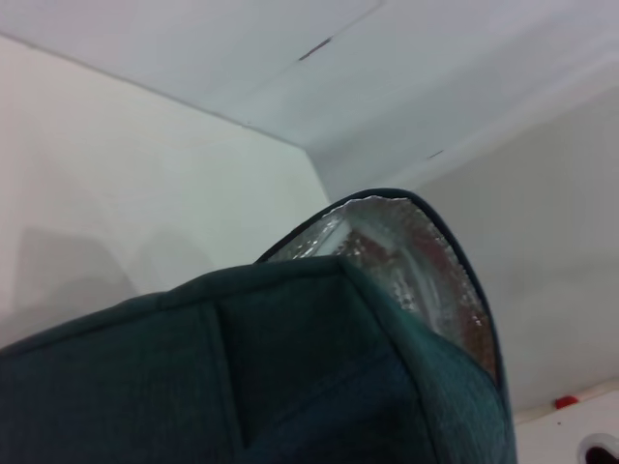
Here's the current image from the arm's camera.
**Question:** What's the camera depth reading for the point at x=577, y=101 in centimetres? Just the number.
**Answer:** 123

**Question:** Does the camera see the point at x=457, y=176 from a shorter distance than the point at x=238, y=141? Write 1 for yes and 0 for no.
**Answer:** 0

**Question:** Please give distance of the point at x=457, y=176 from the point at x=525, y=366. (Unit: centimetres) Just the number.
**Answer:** 49

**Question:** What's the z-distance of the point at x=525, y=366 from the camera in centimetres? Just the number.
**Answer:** 143

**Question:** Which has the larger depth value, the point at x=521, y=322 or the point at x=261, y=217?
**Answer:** point at x=521, y=322

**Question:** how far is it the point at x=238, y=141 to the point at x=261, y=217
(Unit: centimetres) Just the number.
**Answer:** 9

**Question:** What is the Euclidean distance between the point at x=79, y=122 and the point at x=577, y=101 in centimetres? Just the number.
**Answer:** 111

